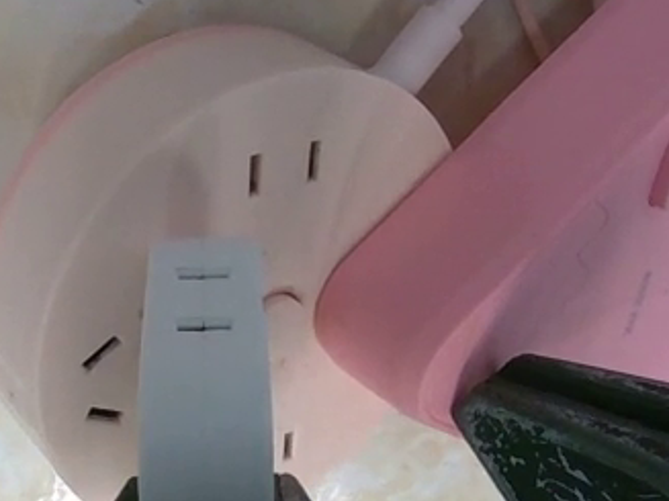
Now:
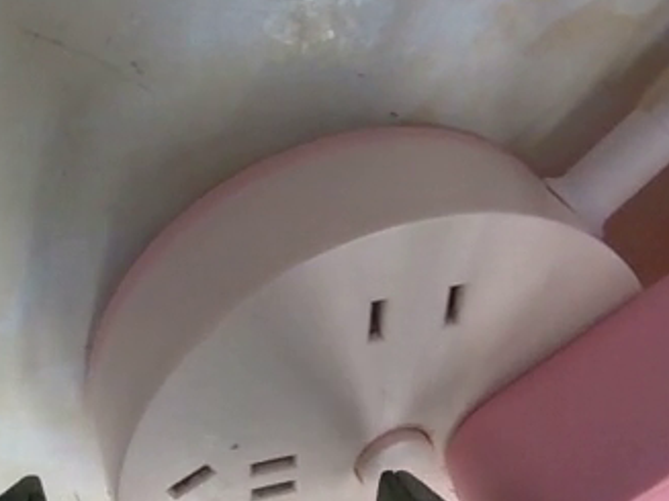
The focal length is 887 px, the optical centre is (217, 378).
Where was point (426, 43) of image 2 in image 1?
out of view
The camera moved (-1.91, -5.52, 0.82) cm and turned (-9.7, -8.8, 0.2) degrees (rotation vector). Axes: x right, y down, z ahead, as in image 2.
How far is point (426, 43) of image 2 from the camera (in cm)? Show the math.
Same point in image 1: out of view, so can't triangulate
Estimated depth ≈ 13.8 cm
